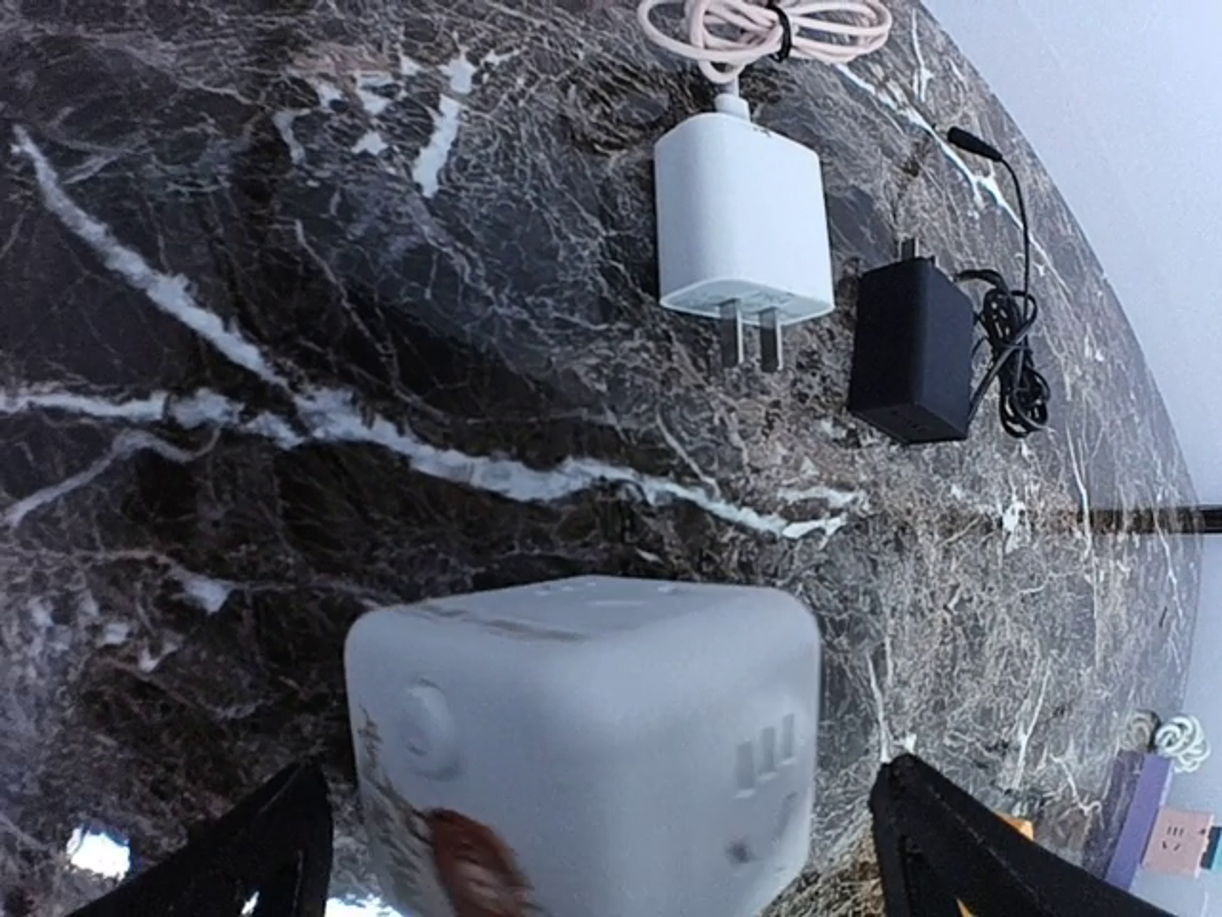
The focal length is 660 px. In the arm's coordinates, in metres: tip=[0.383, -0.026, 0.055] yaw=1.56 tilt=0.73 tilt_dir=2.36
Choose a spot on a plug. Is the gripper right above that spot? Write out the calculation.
Plug: pixel (583, 746)
Going straight down, the gripper lands at: (502, 736)
Gap right in the image ≈ -0.017 m, after correcting for the viewing angle (in raw pixels, the point is right of the landing spot)
Gap up in the image ≈ 0.021 m
Image right, in the arm's axes = (cos(yaw), sin(yaw)) = (cos(1.56), sin(1.56)) = (0.011, 1.000)
Image up, in the arm's axes = (-sin(yaw), cos(yaw)) = (-1.000, 0.011)
Move = gap right × image right + gap up × image up = -0.017 × (0.011, 1.000) + 0.021 × (-1.000, 0.011) = (-0.021, -0.017) m
Goal = tip + move = (0.383, -0.026) + (-0.021, -0.017) = (0.362, -0.043) m
Length of the move = √((-0.021)² + (-0.017)²) = 0.027 m
Lined up (within 0.02 m)? 0.027 ≥ 0.02, so no
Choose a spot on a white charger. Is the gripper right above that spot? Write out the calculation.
White charger: pixel (743, 214)
Going straight down, the gripper lands at: (502, 736)
Gap right in the image ≈ 0.045 m
Gap up in the image ≈ 0.110 m
Image right, in the arm's axes = (cos(yaw), sin(yaw)) = (cos(1.56), sin(1.56)) = (0.011, 1.000)
Image up, in the arm's axes = (-sin(yaw), cos(yaw)) = (-1.000, 0.011)
Move = gap right × image right + gap up × image up = 0.045 × (0.011, 1.000) + 0.110 × (-1.000, 0.011) = (-0.110, 0.046) m
Goal = tip + move = (0.383, -0.026) + (-0.110, 0.046) = (0.273, 0.020) m
Length of the move = √((-0.110)² + 0.046²) = 0.119 m
Lined up (within 0.02 m)? 0.119 ≥ 0.02, so no
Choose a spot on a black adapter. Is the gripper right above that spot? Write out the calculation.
Black adapter: pixel (911, 352)
Going straight down, the gripper lands at: (502, 736)
Gap right in the image ≈ 0.113 m
Gap up in the image ≈ 0.089 m
Image right, in the arm's axes = (cos(yaw), sin(yaw)) = (cos(1.56), sin(1.56)) = (0.011, 1.000)
Image up, in the arm's axes = (-sin(yaw), cos(yaw)) = (-1.000, 0.011)
Move = gap right × image right + gap up × image up = 0.113 × (0.011, 1.000) + 0.089 × (-1.000, 0.011) = (-0.088, 0.114) m
Goal = tip + move = (0.383, -0.026) + (-0.088, 0.114) = (0.295, 0.088) m
Length of the move = √((-0.088)² + 0.114²) = 0.144 m
Lined up (within 0.02 m)? 0.144 ≥ 0.02, so no
